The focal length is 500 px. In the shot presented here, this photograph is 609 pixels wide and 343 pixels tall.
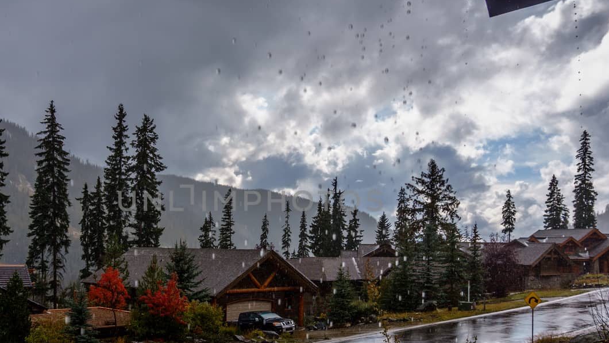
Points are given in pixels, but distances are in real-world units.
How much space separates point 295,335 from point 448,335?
29.2 ft

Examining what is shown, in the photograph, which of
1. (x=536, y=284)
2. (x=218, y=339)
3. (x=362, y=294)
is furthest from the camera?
(x=536, y=284)

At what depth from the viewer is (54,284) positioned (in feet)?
141

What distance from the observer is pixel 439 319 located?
125ft

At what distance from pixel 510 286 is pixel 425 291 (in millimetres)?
19790

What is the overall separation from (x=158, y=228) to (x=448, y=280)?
1180 inches

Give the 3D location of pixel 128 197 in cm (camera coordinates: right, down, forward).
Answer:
(-1834, 273, 5003)

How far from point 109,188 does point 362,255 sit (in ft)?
115

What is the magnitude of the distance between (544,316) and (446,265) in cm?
1103

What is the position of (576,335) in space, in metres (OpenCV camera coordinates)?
(13.85, 8.47, 27.01)

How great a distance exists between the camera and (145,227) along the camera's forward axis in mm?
50550

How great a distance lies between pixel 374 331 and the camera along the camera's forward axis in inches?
1272

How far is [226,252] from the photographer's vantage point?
38076mm

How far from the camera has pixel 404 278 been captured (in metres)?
46.0

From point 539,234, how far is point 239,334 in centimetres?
6500

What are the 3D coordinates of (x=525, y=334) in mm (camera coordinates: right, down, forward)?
(12200, 9103, 28926)

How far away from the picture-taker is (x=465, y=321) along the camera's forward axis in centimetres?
3606

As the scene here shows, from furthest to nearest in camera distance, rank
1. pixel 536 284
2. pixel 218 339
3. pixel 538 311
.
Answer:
pixel 536 284 → pixel 538 311 → pixel 218 339

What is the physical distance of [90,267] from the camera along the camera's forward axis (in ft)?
169

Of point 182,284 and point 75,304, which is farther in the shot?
point 182,284

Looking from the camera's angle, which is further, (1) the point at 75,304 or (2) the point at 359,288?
(2) the point at 359,288

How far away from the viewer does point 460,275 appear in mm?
47878

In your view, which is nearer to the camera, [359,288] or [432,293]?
[432,293]
